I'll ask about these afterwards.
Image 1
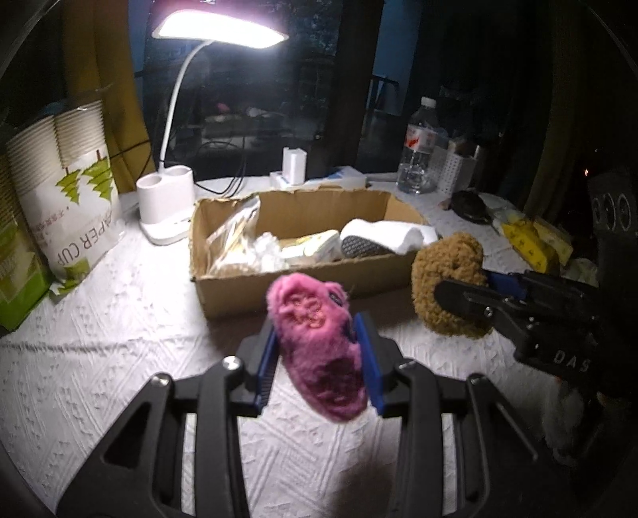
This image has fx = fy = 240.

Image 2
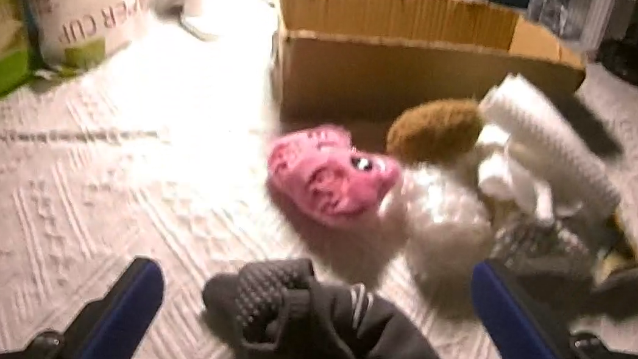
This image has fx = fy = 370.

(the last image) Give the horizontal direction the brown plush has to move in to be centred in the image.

left

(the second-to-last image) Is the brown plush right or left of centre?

right

